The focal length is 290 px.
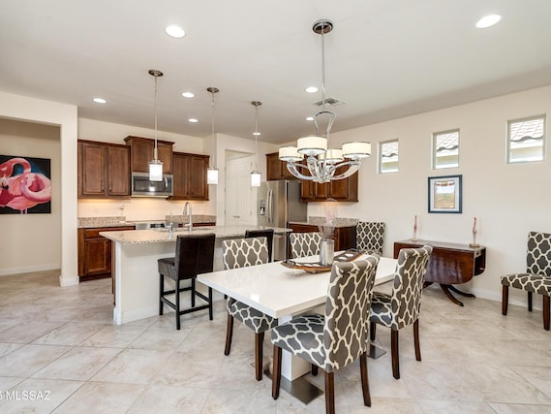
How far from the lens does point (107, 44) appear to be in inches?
104

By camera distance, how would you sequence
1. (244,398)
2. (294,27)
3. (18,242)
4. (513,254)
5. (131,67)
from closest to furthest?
(244,398)
(294,27)
(131,67)
(513,254)
(18,242)

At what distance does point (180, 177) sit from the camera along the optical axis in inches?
234

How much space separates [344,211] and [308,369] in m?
3.94

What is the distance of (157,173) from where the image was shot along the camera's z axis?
3331 millimetres

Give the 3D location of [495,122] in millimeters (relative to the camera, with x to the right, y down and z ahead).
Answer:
(2993, -1147, 3936)

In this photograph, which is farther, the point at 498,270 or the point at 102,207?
the point at 102,207

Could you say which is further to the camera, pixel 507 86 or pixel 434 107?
pixel 434 107

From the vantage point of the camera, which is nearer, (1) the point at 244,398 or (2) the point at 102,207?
(1) the point at 244,398

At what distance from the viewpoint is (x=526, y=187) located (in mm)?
3718

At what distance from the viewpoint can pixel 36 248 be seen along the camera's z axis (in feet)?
17.1

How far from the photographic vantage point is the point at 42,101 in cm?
419

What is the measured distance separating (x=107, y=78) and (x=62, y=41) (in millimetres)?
773

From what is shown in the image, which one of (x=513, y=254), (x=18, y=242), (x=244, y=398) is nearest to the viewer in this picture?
(x=244, y=398)

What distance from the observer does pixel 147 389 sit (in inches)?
80.9

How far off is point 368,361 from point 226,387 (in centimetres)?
120

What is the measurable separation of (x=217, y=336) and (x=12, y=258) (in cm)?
452

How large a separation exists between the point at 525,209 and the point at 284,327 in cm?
371

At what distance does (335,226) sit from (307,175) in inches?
55.3

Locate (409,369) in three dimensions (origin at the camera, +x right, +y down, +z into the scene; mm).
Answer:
(1075, 1308, 2329)

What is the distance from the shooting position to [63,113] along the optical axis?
4.35 m

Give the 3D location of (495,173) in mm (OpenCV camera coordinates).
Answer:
(3005, -464, 3951)

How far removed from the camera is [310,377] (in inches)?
86.5
